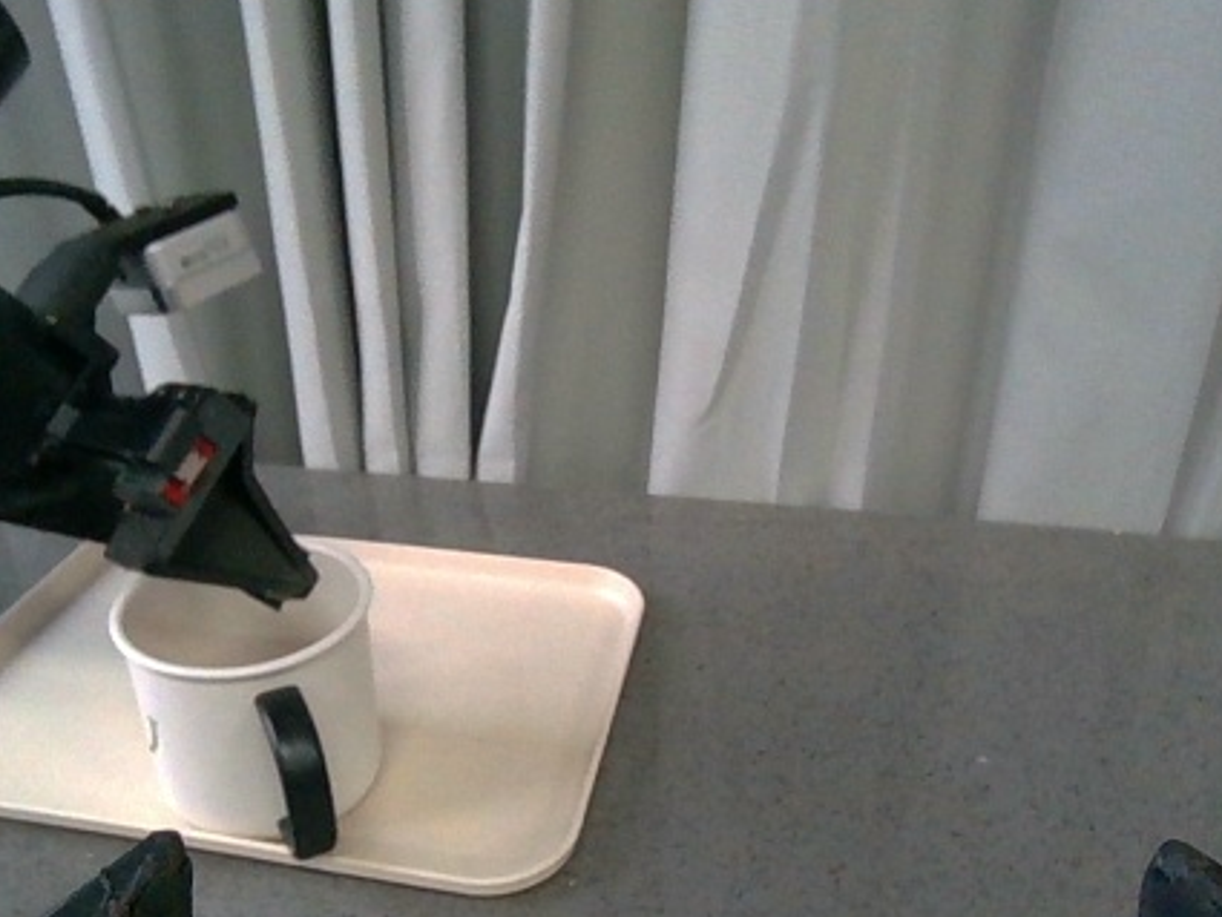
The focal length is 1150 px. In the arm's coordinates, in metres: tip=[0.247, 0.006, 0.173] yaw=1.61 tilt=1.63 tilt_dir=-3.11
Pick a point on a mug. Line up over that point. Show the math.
Mug: at (257, 694)
Where the gripper would land: below the image
Offset right in the image ≈ -0.119 m
Offset up in the image ≈ 0.261 m
Image right, in the arm's axes = (cos(yaw), sin(yaw)) = (cos(1.61), sin(1.61)) = (-0.039, 0.999)
Image up, in the arm's axes = (-sin(yaw), cos(yaw)) = (-0.999, -0.039)
Move = offset right × image right + offset up × image up = -0.119 × (-0.039, 0.999) + 0.261 × (-0.999, -0.039) = (-0.256, -0.129) m
Goal = tip + move = (0.247, 0.006) + (-0.256, -0.129) = (-0.009, -0.123) m
Distance to move = √((-0.256)² + (-0.129)²) = 0.287 m
Lined up to begin with (within 0.02 m)? 0.287 ≥ 0.02, so no
